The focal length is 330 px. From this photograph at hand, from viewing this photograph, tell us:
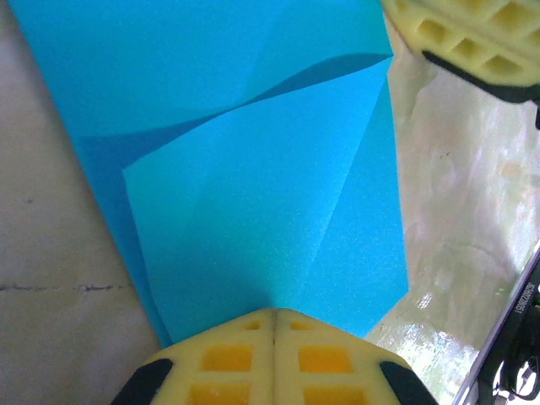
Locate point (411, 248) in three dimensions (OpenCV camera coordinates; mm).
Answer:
(63, 21, 147)

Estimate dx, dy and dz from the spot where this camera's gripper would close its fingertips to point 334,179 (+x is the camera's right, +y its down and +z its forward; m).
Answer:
(0.019, -0.037, 0.006)

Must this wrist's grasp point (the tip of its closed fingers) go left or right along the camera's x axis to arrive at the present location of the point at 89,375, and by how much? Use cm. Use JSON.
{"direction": "left", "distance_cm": 3.7}

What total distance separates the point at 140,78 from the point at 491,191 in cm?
22.1

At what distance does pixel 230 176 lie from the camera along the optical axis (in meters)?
0.076

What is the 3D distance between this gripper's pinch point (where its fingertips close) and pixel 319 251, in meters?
0.022

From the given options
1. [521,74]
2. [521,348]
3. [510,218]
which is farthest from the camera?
[521,348]

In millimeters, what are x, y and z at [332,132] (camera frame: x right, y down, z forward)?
(18, -20, 96)

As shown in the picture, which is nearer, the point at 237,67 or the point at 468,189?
the point at 237,67

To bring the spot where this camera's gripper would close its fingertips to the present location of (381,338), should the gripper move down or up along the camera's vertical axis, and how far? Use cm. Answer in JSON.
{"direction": "down", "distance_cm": 2.9}

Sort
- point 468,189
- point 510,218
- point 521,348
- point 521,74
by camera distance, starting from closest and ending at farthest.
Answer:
point 521,74
point 468,189
point 510,218
point 521,348

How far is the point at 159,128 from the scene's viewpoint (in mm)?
64

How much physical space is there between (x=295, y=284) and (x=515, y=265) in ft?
0.919

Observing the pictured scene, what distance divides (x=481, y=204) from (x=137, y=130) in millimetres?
207

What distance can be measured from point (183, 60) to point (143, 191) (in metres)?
0.027

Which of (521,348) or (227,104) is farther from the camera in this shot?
(521,348)

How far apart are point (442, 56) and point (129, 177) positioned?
0.355ft

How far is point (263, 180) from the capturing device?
8.3cm

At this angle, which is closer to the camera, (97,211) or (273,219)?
(97,211)

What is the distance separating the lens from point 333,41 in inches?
3.58

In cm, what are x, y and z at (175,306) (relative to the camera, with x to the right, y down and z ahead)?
(-2.1, 2.3, 7.3)

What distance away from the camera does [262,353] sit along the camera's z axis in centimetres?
6.7

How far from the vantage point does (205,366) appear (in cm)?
6.8

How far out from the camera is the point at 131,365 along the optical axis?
0.229ft

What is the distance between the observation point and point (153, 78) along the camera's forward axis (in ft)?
0.202

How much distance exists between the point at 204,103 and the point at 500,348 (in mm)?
325

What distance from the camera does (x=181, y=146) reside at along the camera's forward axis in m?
0.067
